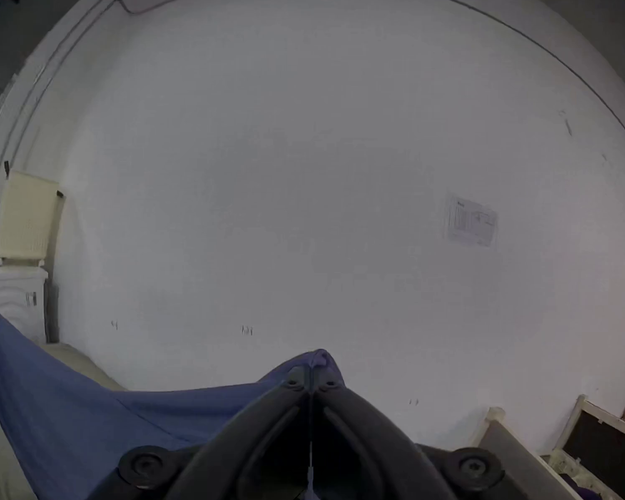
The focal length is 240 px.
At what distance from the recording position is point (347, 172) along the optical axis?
2.607 ft

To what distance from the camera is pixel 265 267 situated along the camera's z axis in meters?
0.78

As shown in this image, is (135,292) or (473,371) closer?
(473,371)

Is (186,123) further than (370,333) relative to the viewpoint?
Yes

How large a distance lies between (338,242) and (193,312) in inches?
22.51

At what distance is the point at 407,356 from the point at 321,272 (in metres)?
0.42

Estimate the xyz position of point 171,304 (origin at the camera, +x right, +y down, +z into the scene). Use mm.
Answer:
(-531, 197, 780)

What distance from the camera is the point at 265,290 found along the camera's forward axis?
0.77 metres

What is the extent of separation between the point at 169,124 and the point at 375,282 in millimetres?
1097

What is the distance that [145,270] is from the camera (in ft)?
2.63

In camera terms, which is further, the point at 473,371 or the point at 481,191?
the point at 481,191

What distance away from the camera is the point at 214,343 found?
2.481 ft

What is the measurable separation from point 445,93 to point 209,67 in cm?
111.6

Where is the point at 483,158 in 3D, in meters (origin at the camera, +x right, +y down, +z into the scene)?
(0.705, -0.394, 0.777)

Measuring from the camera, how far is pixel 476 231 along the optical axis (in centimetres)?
75.0

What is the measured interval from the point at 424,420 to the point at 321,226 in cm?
83.3

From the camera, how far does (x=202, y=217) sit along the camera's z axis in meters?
0.81

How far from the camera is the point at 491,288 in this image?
72.4cm

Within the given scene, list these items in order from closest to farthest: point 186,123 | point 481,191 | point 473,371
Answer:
1. point 473,371
2. point 481,191
3. point 186,123

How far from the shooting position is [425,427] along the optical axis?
26.70 inches

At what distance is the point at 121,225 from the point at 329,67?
1.14 meters

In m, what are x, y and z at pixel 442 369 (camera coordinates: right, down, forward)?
(0.472, 0.427, 0.704)

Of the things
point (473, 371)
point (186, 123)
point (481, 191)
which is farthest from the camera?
point (186, 123)
